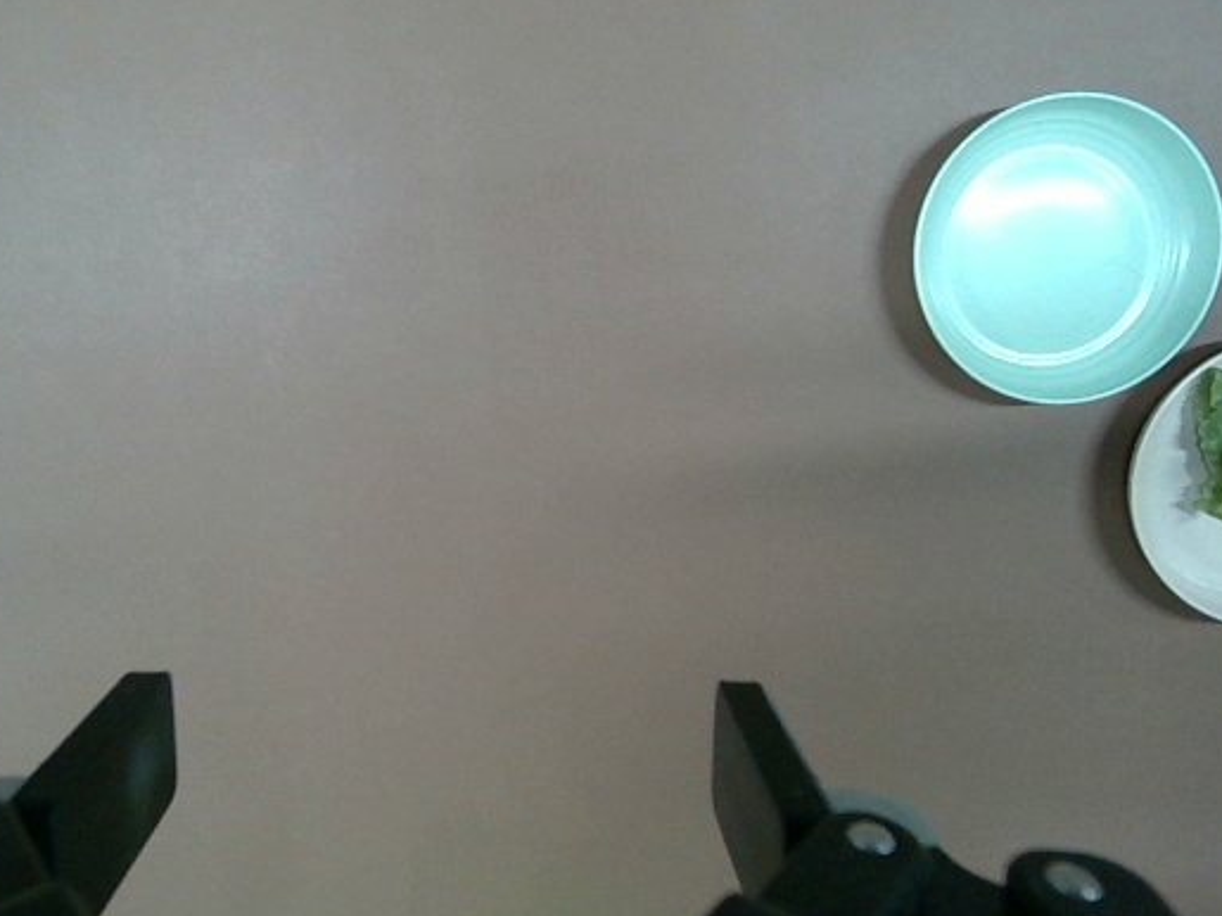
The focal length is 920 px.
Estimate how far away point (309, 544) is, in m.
0.642
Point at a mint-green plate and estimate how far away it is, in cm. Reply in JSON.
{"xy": [1071, 247], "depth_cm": 60.1}
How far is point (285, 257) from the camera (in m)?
0.618
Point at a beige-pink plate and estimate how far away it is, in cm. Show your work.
Pixel: (1175, 535)
Edge pixels: (1191, 373), (1191, 603)
Span in the image = 603 - 373 = 230 px
Physical span: about 15.6 cm
Distance = focal length * physical span / span in the image = 920 * 15.6 / 230 = 62.4 cm
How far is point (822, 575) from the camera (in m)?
0.638
